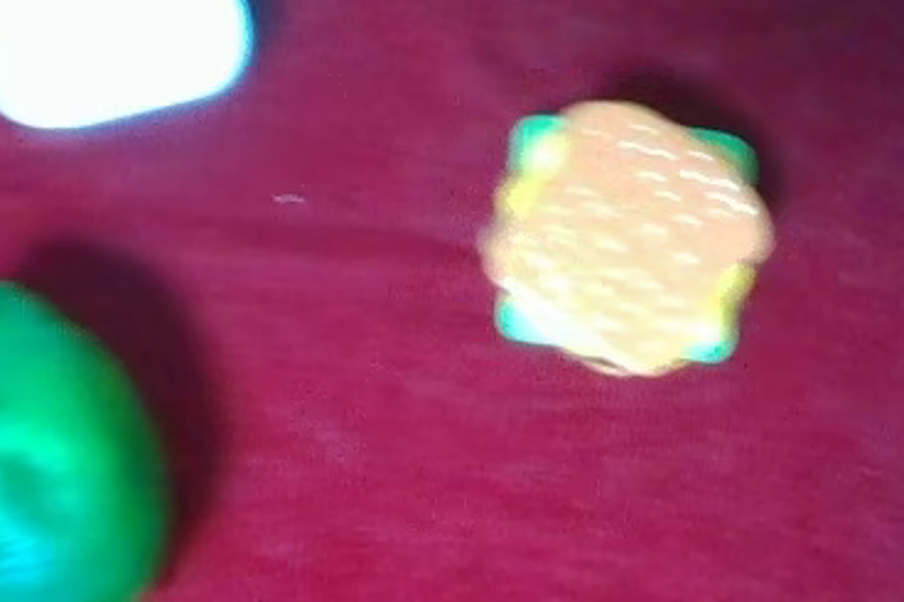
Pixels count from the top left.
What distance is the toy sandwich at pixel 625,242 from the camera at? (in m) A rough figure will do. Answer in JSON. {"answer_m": 0.34}
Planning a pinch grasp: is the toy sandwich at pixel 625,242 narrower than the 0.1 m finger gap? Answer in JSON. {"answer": true}
